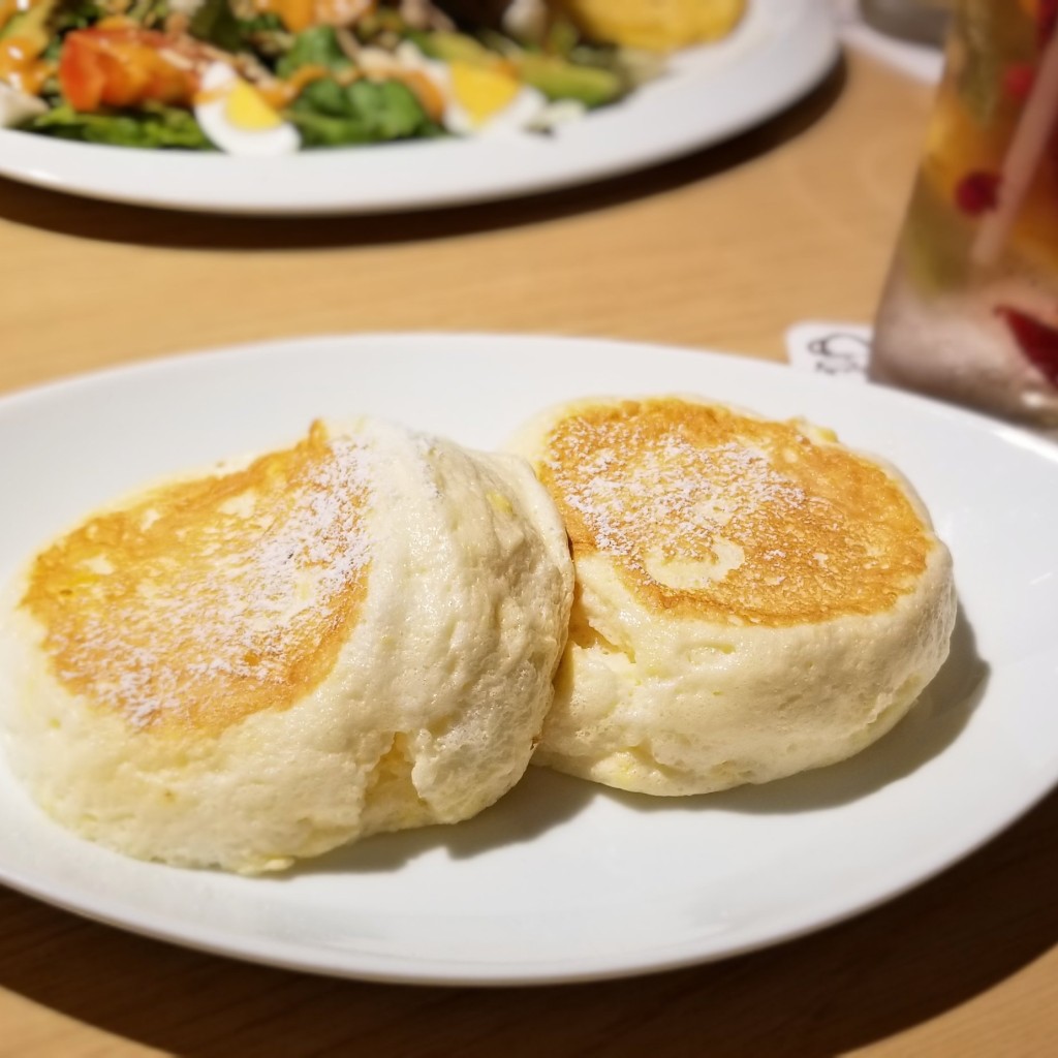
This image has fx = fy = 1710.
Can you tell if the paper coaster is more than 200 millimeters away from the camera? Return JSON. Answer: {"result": true}
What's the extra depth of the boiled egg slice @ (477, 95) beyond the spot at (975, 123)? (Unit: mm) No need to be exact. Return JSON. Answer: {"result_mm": 189}
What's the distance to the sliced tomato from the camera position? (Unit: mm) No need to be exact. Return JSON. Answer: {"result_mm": 599}
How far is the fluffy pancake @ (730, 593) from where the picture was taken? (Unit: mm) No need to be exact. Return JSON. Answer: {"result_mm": 362}
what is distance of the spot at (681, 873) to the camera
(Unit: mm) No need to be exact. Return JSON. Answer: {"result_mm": 350}
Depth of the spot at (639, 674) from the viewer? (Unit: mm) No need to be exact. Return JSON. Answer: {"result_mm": 356}
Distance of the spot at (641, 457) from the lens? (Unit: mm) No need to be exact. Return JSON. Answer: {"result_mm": 394}
